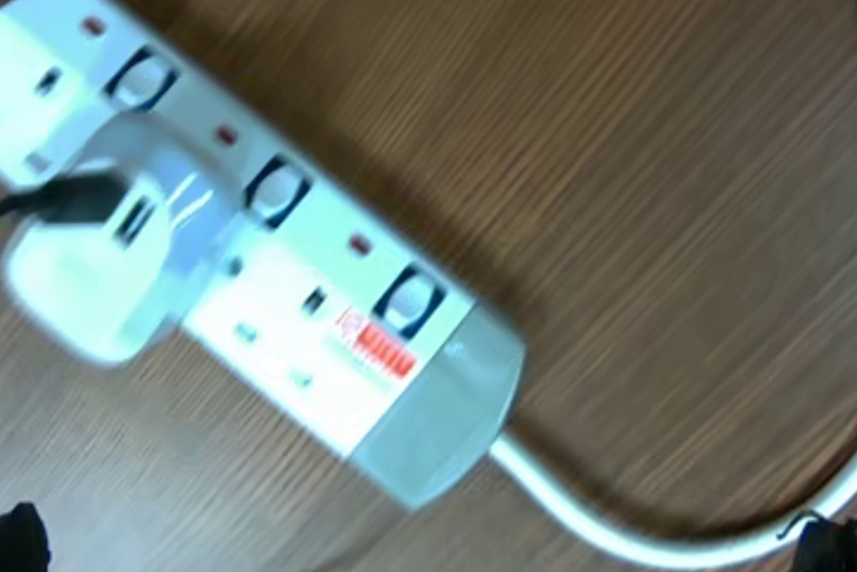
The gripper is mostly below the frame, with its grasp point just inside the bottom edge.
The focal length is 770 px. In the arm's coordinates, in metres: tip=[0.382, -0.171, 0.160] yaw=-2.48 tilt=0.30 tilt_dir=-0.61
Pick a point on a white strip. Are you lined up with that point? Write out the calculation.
White strip: at (642, 549)
Going straight down, the gripper lands at: (465, 318)
Error right in the image: about 0.061 m
Error up in the image: about -0.080 m
Image right, in the arm's axes = (cos(yaw), sin(yaw)) = (cos(-2.48), sin(-2.48)) = (-0.789, -0.614)
Image up, in the arm's axes = (-sin(yaw), cos(yaw)) = (0.614, -0.789)
Move = error right * image right + error up * image up = 0.061 * (-0.789, -0.614) + (-0.080) * (0.614, -0.789) = (-0.097, 0.026) m
Target = tip + move = (0.382, -0.171) + (-0.097, 0.026) = (0.285, -0.145) m
Length of the move = sqrt((-0.097)^2 + 0.026^2) = 0.100 m
Lined up (within 0.02 m)? 0.100 >= 0.02, so no
